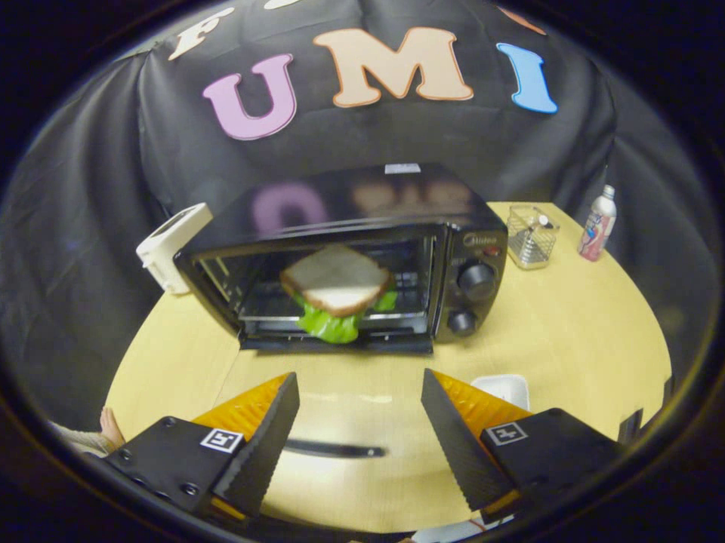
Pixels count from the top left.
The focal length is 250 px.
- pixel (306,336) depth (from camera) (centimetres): 30.7
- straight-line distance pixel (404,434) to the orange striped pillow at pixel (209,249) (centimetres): Not found.
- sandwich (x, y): (337,290)
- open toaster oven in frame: YES.
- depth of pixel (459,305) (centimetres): 24.3
